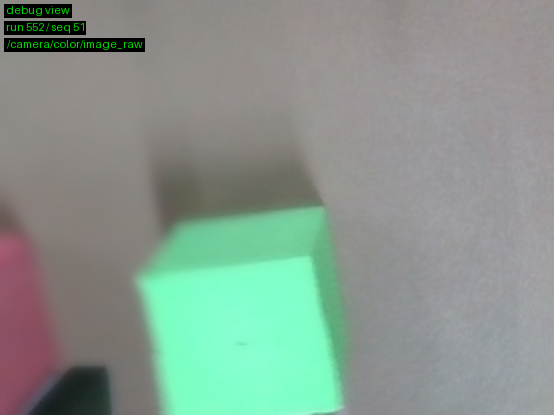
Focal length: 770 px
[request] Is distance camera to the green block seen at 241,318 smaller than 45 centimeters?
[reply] Yes
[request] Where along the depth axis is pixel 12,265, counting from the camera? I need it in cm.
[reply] That's 32.5 centimeters.
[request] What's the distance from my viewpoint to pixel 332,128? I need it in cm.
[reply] Approximately 31.1 centimeters.
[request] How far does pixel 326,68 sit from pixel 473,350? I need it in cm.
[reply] ~13.6 centimeters
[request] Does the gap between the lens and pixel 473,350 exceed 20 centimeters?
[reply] Yes
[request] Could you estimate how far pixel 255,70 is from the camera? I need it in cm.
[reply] About 30.9 centimeters.
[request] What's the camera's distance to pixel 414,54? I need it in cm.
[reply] Pixel 414,54 sits about 29.9 centimeters away.
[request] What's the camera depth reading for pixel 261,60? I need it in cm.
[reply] Roughly 30.8 centimeters from the viewpoint.
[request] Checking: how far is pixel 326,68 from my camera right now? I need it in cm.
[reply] It's roughly 30.5 centimeters from the lens.
